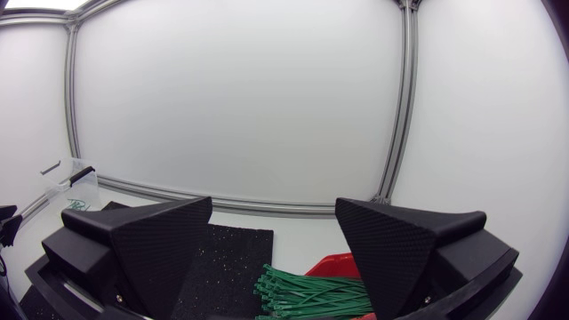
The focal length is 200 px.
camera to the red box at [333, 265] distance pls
The depth is 32.3 centimeters.

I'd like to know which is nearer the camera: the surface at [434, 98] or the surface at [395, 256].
Closer: the surface at [395, 256]

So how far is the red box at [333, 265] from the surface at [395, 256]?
It comes to 33.4 centimeters.

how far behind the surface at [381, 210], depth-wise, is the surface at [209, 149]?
Depth difference is 54.5 centimeters.

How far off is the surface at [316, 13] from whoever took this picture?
Somewhere near 47.1 centimeters.

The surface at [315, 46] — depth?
It's 50.6 centimeters away.

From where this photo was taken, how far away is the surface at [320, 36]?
Approximately 49.4 centimeters.

